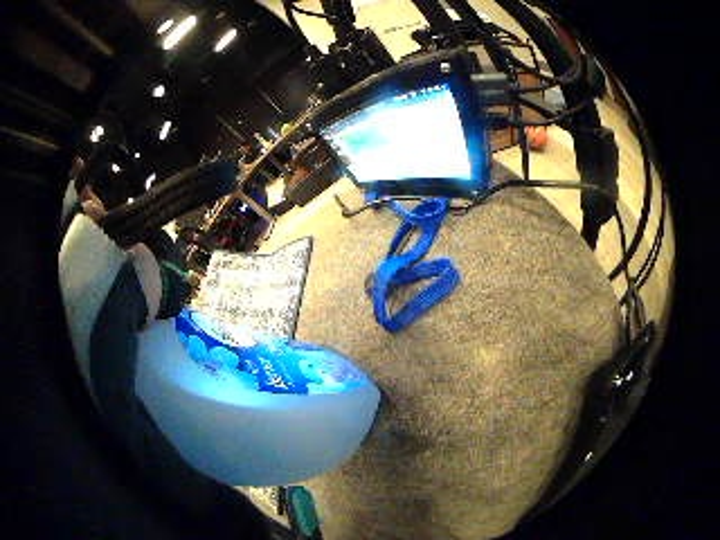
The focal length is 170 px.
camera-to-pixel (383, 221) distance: 6 inches
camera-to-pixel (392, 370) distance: 3 inches
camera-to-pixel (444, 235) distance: 4 inches
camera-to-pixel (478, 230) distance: 4 inches
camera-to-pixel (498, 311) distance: 3 inches
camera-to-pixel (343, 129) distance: 4 inches
